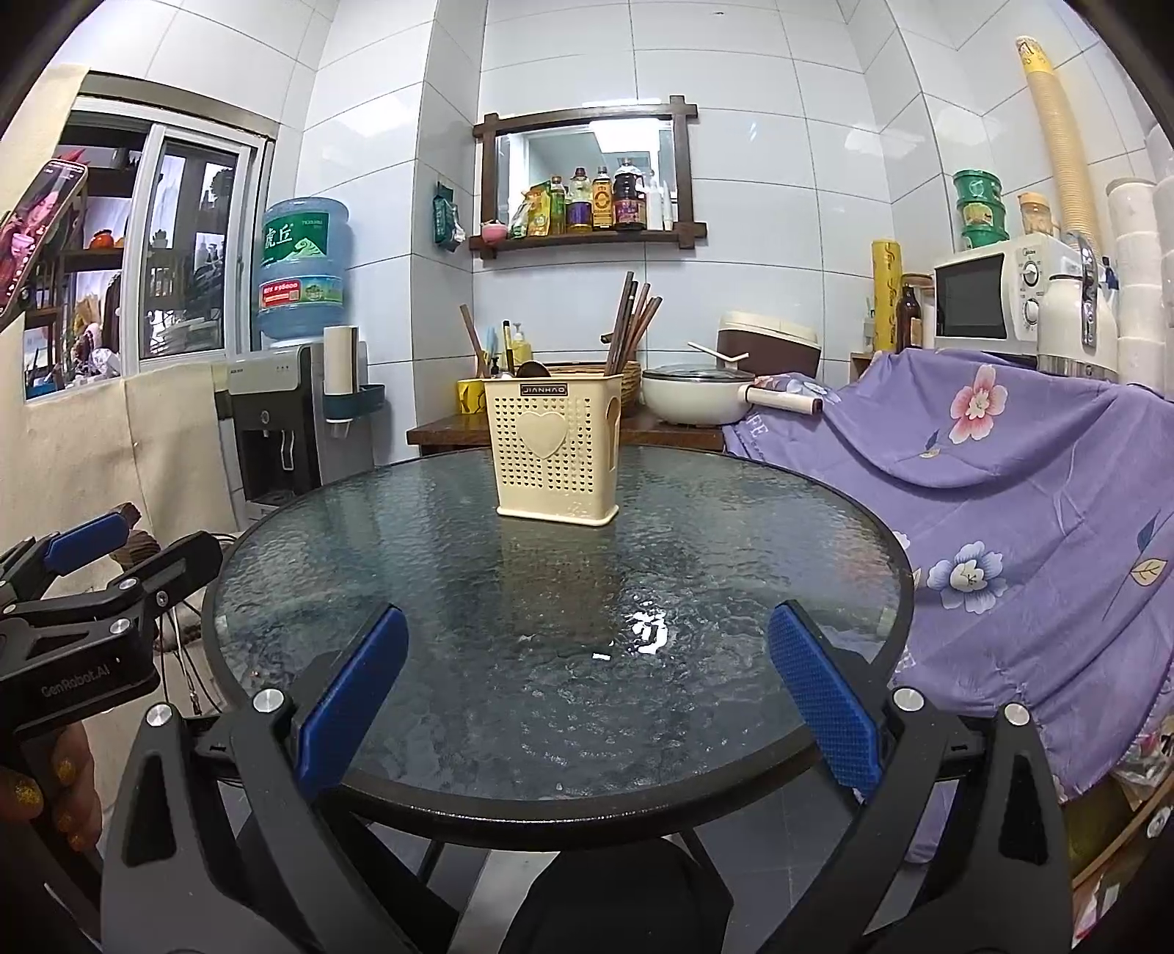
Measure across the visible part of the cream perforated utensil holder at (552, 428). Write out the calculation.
Actual size ≈ 15.7 cm
Edge pixels: (550, 519), (553, 375)
Size in pixels = sqrt((553 - 550)^2 + (519 - 375)^2) = 144 px
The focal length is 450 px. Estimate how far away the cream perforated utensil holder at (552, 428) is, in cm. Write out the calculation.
Depth = focal length * actual size / size in pixels = 450 * 15.7 / 144 = 49.1 cm
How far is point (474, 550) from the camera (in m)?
0.430
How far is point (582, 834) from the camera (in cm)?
14.8
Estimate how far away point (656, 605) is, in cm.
33.1
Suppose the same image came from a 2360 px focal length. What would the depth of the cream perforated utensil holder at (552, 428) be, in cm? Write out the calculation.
Depth = focal length * actual size / size in pixels = 2360 * 15.7 / 144 = 257.3 cm
